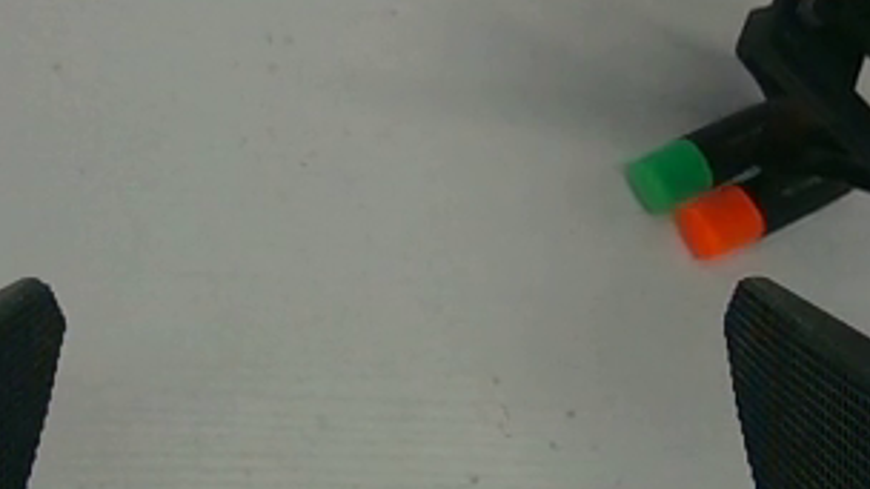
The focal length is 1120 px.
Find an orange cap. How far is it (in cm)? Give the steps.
Pixel: (719, 221)
Endpoints: (682, 239), (755, 207)
Size in pixels = sqrt((755 - 682)**2 + (239 - 207)**2) = 80 px
Real size ~ 3.7 cm
Distance = focal length * real size / size in pixels = 1120 * 3.7 / 80 = 51.8 cm
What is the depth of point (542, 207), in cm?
47.8
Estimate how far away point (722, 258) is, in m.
0.501
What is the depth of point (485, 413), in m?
0.428
